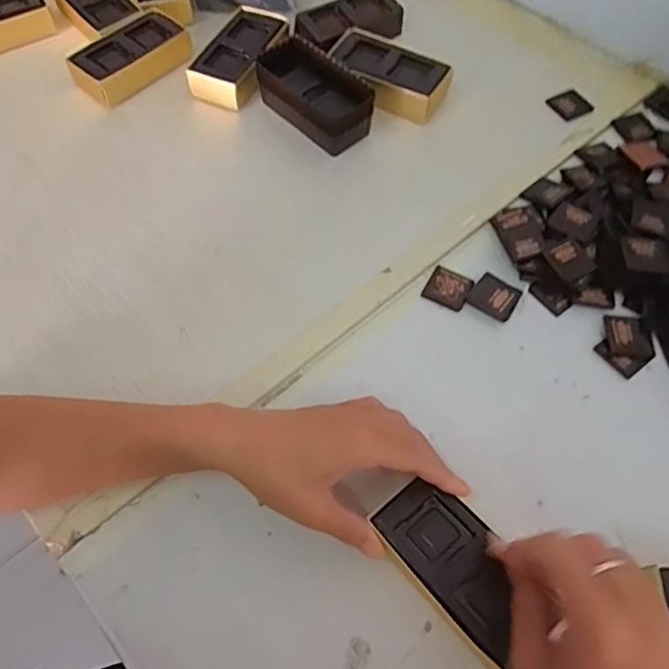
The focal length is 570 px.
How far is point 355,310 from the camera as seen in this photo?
46.6 cm

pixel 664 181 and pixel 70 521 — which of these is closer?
pixel 70 521

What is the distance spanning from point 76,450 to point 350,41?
1.554 feet

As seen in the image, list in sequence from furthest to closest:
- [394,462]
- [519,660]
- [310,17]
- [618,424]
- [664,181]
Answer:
1. [310,17]
2. [664,181]
3. [618,424]
4. [394,462]
5. [519,660]

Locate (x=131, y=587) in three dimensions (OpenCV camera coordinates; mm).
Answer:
(-130, 162, 357)

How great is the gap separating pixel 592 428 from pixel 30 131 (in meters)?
0.56

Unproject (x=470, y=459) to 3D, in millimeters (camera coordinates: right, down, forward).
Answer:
(97, 90, 412)

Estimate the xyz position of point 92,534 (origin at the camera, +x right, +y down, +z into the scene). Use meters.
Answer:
(-0.162, 0.134, 0.373)

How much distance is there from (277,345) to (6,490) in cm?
20.7

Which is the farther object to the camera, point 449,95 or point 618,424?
point 449,95

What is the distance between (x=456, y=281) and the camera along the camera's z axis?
47.7 cm

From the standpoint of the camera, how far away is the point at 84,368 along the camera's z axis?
43.8 cm

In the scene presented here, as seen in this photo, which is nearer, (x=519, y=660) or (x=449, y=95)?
(x=519, y=660)

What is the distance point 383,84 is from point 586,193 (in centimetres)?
21.2

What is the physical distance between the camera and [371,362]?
44.3cm

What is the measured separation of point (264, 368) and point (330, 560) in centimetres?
14.7

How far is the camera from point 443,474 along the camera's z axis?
0.35 meters

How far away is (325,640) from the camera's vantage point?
348 mm

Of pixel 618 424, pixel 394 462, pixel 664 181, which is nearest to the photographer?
pixel 394 462

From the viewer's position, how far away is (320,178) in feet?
1.79

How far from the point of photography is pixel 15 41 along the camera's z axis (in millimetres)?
630

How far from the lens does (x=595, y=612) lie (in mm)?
249

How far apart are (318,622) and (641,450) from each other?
25.7 centimetres
